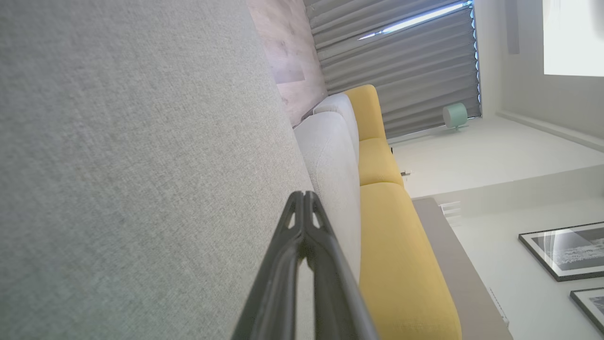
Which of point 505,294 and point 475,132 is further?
point 475,132

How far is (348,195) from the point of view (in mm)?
910

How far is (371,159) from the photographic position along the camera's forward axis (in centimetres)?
212.8

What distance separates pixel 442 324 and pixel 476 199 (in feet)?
4.756

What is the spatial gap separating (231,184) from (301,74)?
213.9 cm

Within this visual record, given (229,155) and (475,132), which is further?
(475,132)

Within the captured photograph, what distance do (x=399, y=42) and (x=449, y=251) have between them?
2.854 metres

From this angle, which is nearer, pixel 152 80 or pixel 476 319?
pixel 152 80

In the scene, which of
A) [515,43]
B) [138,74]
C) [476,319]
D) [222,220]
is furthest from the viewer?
[515,43]

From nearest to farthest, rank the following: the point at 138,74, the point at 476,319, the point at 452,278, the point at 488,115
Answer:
the point at 138,74, the point at 476,319, the point at 452,278, the point at 488,115

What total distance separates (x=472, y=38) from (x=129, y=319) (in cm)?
402.8

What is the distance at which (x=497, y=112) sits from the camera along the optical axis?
3.090 meters

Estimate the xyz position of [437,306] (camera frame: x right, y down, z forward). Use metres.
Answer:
(0.479, 0.445, 0.794)

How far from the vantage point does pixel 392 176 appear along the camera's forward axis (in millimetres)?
1781

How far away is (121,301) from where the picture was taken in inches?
4.12

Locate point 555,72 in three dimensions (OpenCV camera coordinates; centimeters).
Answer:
(247.5, -104.6, 209.0)

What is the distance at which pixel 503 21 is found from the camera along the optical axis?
8.615 feet

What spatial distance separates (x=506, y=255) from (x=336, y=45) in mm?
3054

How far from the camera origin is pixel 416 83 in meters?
3.186

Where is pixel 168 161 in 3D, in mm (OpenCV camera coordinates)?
(-80, -11, 137)

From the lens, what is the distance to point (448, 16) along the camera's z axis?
9.194 feet

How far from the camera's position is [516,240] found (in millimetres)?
1534

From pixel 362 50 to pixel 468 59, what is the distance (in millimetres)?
1390
